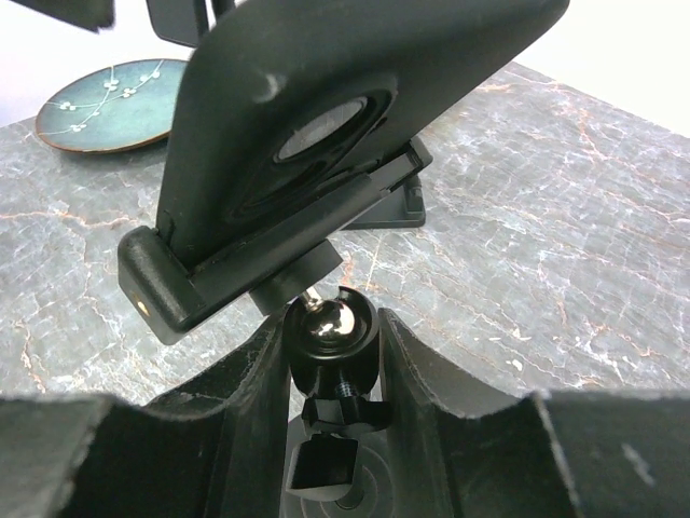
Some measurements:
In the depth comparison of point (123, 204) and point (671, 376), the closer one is point (671, 376).
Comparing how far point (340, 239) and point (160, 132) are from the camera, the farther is point (160, 132).
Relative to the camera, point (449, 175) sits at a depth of 42 cm.
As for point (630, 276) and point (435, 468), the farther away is point (630, 276).
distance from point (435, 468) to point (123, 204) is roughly 44 cm
